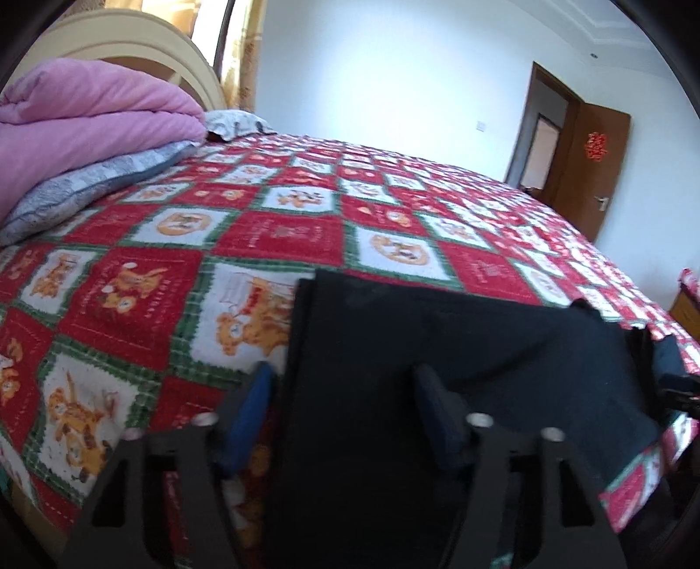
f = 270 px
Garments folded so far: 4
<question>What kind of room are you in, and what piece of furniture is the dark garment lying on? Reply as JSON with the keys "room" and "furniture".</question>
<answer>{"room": "bedroom", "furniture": "bed"}</answer>
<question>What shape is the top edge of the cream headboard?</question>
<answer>curved, like an arch</answer>
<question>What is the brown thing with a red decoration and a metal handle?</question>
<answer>an open door</answer>
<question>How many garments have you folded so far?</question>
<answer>4 garments</answer>
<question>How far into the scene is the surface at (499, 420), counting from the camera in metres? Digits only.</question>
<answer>0.10</answer>
